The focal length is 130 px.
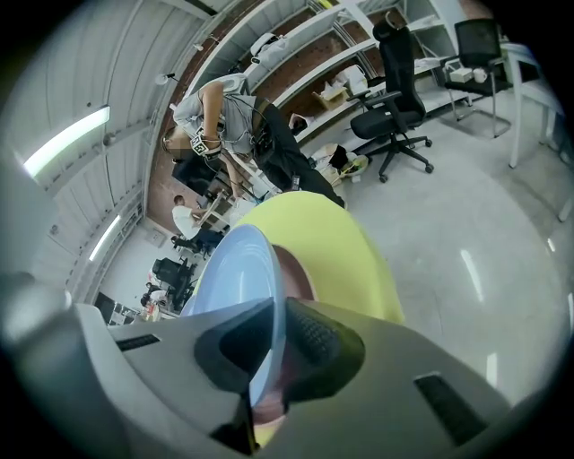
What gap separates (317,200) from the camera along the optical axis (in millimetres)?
237

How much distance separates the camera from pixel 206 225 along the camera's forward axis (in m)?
3.419

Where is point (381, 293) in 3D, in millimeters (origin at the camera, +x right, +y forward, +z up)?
(92, 105, -58)

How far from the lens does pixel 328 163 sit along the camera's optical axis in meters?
1.379

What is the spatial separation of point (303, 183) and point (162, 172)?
131.95 inches

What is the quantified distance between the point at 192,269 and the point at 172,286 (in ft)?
5.629

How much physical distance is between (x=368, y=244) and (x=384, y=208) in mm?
950

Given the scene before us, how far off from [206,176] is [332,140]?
1.973 metres

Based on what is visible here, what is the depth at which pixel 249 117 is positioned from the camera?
63.9 cm

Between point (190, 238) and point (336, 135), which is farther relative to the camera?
point (190, 238)

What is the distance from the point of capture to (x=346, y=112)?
1.342 metres

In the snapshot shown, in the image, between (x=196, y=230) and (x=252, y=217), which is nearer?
(x=252, y=217)

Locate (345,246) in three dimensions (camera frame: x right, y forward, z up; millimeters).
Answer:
(74, 153, -18)

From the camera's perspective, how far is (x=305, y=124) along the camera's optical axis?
1.197m

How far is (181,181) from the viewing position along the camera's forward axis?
6.523 feet

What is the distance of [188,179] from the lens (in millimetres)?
1961

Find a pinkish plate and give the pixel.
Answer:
[291,270]

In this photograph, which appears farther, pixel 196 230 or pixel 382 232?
pixel 196 230
